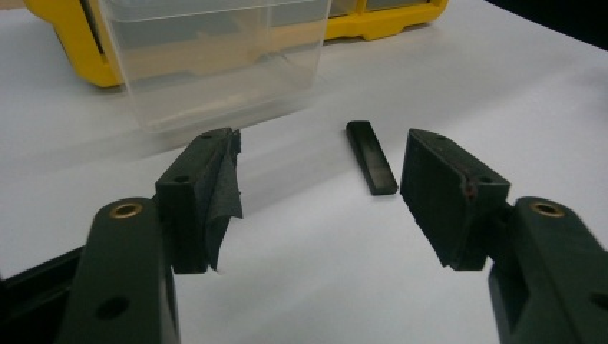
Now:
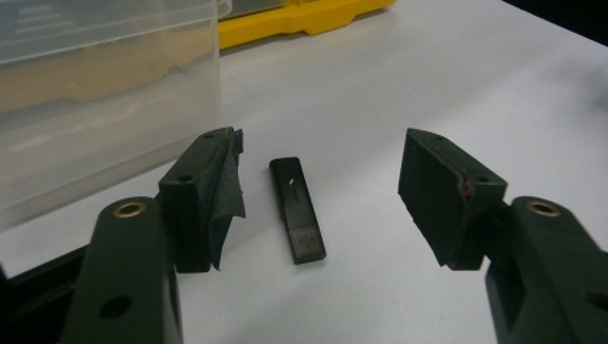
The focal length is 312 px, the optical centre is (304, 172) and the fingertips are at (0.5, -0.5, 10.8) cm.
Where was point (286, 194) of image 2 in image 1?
[363, 146]
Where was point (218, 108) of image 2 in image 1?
[312, 83]
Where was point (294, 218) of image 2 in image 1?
[371, 161]
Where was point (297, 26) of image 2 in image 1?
[358, 31]
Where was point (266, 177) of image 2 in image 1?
[343, 135]
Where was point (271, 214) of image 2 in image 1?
[349, 161]
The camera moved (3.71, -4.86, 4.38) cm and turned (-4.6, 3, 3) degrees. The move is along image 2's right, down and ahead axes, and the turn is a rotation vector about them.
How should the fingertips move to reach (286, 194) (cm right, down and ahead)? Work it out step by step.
Same point in image 1: (363, 146)
Lens distortion: small
Without the rotation = (363, 146) rotated by (4.6, -3, -3) degrees = (345, 118)
Parallax in y = 118 - 194 = -76 px
Pixels from centre = 118 - 172 = -54 px
Depth = (focal length * move down - pixels from centre * move ahead) / parallax = (312 * (-4.86) - (-54) * 4.38) / (-76) = (-1516.32 - (-236.52)) / (-76) = -1279.8 / (-76) = 16.8 cm
Right of the camera = (x - centre x) * depth / focal length = (286 - 304) * 16.8 / 312 = -1.0 cm
Down from the camera = (y - centre y) * depth / focal length = (194 - 172) * 16.8 / 312 = 1.2 cm
Offset = (right, down, depth) - fingertips = (-1.0, 1.2, 16.8) - (0.5, -0.5, 10.8) = (-1.5, 1.7, 6.0) cm
Between the fingers? no
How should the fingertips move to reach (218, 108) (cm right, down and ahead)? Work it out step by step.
Same point in image 1: (312, 83)
Lens distortion: small
Without the rotation = (312, 83) rotated by (4.6, -3, -3) degrees = (290, 55)
Parallax in x = 290 - 218 = 72 px
Pixels from centre = 290 - 304 = -14 px
Depth = (focal length * move right - pixels from centre * move ahead) / parallax = (312 * 3.71 - (-14) * 4.38) / 72 = (1157.52 - (-61.32)) / 72 = 1218.84 / 72 = 16.9 cm
Right of the camera = (x - centre x) * depth / focal length = (218 - 304) * 16.9 / 312 = -4.7 cm
Down from the camera = (y - centre y) * depth / focal length = (108 - 172) * 16.9 / 312 = -3.5 cm
Offset = (right, down, depth) - fingertips = (-4.7, -3.5, 16.9) - (0.5, -0.5, 10.8) = (-5.2, -3.0, 6.1) cm
Between the fingers? no
